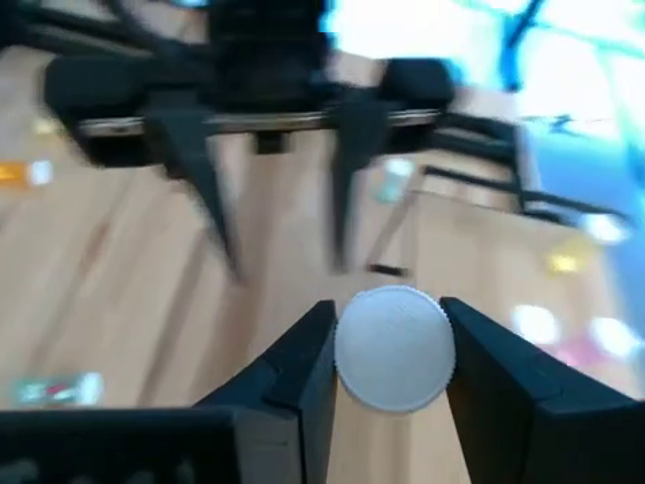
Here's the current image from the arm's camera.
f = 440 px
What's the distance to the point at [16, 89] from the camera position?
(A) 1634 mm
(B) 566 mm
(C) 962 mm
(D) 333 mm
B
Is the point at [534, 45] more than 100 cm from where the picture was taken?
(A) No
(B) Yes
B
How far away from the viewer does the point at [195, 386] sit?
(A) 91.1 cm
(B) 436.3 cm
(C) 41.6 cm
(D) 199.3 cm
C
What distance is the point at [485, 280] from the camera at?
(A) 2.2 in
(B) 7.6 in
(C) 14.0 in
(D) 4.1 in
C
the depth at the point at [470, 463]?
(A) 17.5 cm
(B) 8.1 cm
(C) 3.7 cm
B
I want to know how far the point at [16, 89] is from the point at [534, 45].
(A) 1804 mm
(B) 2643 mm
B
